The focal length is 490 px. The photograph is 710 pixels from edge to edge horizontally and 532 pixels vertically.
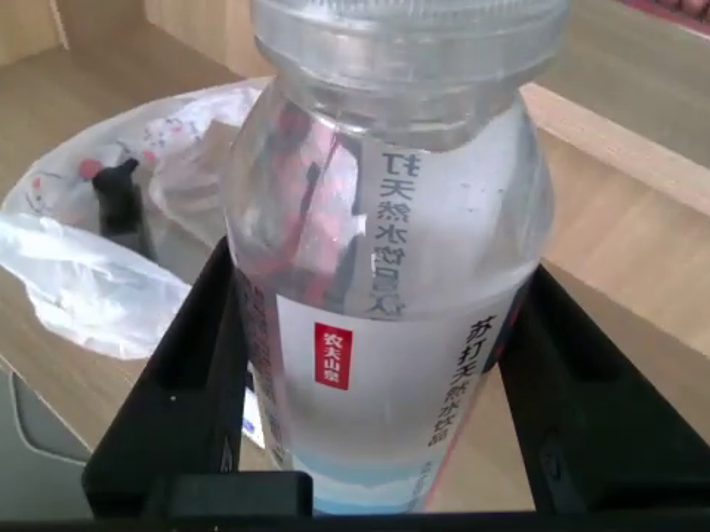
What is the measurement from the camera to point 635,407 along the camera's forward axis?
0.077 meters

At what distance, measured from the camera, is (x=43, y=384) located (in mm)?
405

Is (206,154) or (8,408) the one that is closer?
(206,154)

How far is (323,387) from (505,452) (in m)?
0.394

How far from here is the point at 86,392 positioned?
1.338ft

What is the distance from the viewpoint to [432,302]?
79 millimetres

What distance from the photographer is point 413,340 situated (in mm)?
83

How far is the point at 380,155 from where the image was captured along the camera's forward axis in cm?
7.0

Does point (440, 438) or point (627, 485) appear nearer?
point (627, 485)

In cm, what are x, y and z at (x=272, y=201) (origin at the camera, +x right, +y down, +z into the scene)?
(-1.4, -1.1, 7.9)

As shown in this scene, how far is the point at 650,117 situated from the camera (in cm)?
32.8

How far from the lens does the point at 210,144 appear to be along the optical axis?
0.518m

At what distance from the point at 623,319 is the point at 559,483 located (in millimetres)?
518

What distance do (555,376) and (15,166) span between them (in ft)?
2.116

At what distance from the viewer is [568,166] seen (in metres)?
0.490

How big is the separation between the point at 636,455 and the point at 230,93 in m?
0.499

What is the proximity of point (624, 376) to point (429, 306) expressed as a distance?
34 millimetres

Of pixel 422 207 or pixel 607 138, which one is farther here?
pixel 607 138

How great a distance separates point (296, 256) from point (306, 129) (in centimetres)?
2.0

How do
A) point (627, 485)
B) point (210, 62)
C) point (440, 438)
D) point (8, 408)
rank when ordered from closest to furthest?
point (627, 485)
point (440, 438)
point (210, 62)
point (8, 408)

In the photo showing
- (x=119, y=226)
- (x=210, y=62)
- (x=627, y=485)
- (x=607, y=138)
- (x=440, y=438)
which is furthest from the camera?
(x=210, y=62)

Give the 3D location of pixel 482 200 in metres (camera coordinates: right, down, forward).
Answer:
(0.020, -0.010, 0.076)

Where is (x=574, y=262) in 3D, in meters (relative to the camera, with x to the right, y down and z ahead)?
(0.243, -0.005, 0.556)
